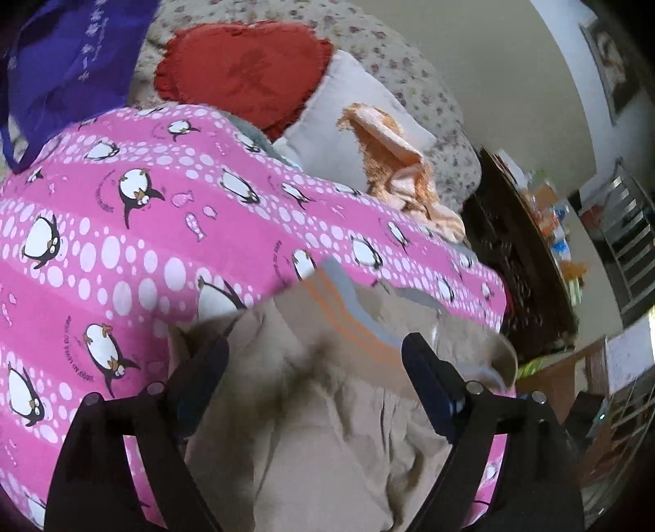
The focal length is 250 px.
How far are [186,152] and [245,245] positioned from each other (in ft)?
0.42

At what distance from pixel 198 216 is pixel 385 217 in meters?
0.32

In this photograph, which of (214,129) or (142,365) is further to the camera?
(214,129)

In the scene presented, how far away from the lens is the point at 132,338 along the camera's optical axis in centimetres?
15.1

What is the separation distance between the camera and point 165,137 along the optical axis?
0.23 meters

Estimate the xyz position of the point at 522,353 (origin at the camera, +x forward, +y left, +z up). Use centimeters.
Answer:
(65.0, -76.1, -30.9)

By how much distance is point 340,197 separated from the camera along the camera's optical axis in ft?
1.27

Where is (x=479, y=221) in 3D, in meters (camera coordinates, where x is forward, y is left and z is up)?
(0.956, -0.745, 0.216)

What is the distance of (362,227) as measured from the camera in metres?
0.37

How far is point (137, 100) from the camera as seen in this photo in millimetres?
336

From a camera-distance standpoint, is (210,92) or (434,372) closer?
(434,372)

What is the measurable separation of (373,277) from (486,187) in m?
1.02

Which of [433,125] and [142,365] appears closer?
[142,365]

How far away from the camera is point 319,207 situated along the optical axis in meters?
0.35

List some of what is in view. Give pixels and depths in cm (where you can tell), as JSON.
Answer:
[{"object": "tan jacket", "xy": [328, 430]}, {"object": "purple bag", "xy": [62, 61]}, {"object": "dark cabinet", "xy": [520, 266], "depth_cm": 74.2}, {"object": "red heart cushion", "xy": [242, 70], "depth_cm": 40.8}, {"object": "orange cloth", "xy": [405, 180], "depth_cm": 57.3}, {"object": "pink penguin bedspread", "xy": [123, 254], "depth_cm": 15.2}]

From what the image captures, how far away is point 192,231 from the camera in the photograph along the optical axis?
0.609 feet

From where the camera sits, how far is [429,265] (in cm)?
41.8

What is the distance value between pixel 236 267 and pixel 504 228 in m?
1.08
